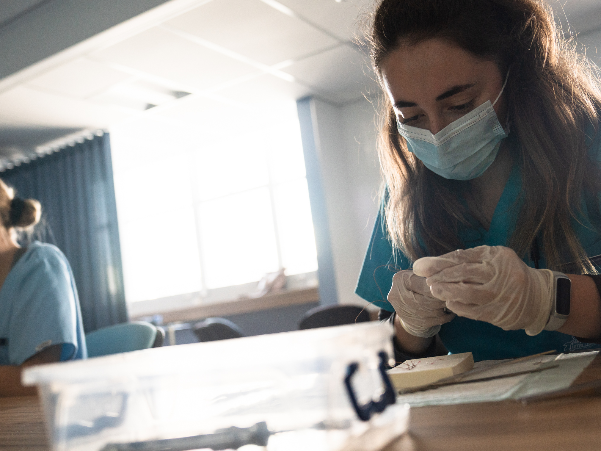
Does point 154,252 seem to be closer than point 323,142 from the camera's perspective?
No

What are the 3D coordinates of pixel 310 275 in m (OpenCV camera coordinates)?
(0.10, 0.47, 5.59)

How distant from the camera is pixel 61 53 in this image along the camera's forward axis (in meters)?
3.68

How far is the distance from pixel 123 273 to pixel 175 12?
2551mm

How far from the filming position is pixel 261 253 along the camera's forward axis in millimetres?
5910

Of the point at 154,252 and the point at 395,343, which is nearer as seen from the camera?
the point at 395,343

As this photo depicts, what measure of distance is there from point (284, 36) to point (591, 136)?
3016mm

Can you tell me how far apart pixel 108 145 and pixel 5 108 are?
953mm

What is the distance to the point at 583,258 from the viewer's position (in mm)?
1020

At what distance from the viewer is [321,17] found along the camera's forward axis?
364 cm

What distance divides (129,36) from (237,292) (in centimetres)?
303

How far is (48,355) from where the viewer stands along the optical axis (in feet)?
6.15

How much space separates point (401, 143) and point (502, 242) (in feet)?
1.13

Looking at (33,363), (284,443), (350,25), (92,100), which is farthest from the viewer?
(92,100)

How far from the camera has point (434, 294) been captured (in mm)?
816

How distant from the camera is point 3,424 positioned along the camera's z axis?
2.98ft

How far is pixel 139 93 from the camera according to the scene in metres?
4.61

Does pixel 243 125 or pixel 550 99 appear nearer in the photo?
pixel 550 99

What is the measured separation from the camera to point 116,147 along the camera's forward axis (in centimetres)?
576

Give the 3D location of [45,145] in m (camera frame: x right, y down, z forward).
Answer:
(-2.34, -0.74, 5.55)

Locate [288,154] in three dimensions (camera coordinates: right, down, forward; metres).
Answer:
(-0.11, -0.70, 5.86)

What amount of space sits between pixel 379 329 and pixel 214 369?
0.12m

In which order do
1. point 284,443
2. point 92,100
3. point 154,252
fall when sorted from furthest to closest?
point 154,252
point 92,100
point 284,443
